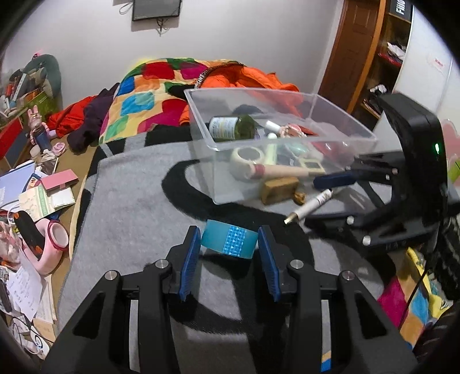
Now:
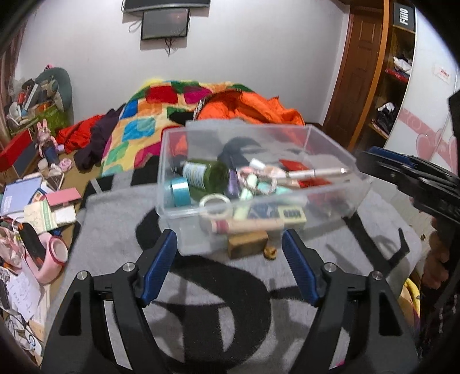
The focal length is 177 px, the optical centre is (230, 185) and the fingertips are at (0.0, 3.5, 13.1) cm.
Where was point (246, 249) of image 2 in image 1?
[278, 195]
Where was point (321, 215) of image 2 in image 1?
[336, 169]
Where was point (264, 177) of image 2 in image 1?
[281, 136]
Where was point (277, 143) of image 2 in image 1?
[280, 113]
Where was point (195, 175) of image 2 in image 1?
[225, 127]
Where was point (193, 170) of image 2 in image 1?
[222, 123]
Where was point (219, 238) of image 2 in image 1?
[251, 186]
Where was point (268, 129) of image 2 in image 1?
[279, 94]
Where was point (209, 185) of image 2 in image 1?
[238, 136]
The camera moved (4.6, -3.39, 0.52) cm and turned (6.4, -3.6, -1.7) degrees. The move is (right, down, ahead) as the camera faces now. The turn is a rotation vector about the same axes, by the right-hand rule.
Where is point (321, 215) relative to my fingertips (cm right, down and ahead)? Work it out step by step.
In image 1: (336, 169)
Lens distortion: too large to triangulate
Depth ≈ 18.9 cm
Right of the camera ≈ 10.9 cm
Down from the camera ≈ 3.5 cm
From the fingertips = (right, down, depth) − fingertips = (10.9, 3.5, 18.9) − (0.0, 3.5, 13.1) = (10.9, 0.0, 5.8) cm
Between the fingers? no
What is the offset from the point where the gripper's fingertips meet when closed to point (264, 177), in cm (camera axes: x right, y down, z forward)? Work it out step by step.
In image 1: (281, 136)
Lens distortion: too large to triangulate
Depth ≈ 25.1 cm
Right of the camera = (x − centre x) × depth / focal length = (264 − 230) × 25.1 / 177 = 4.8 cm
Down from the camera = (y − centre y) × depth / focal length = (177 − 185) × 25.1 / 177 = -1.1 cm
From the fingertips = (right, down, depth) − fingertips = (4.8, -1.1, 25.1) − (0.0, 3.5, 13.1) = (4.8, -4.6, 12.0) cm
Between the fingers? no
